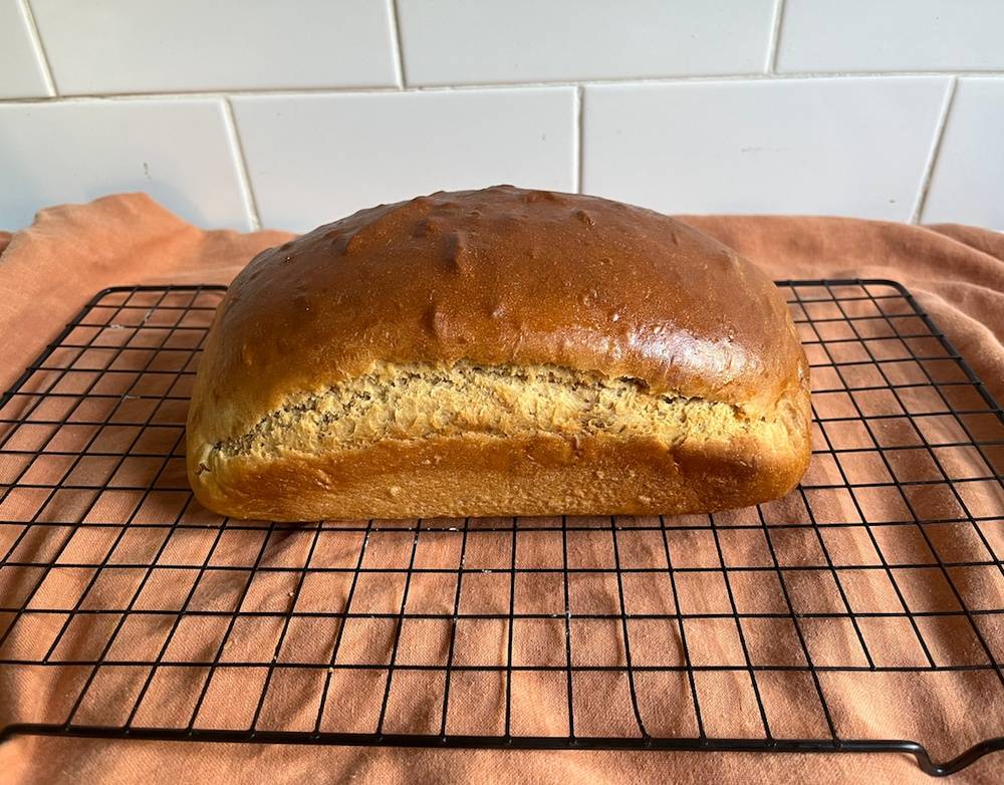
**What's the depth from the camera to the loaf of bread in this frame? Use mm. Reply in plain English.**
About 400 mm from the camera.

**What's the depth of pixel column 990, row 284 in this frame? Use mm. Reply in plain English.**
About 553 mm from the camera.

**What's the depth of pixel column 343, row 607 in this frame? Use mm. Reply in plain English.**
About 396 mm from the camera.

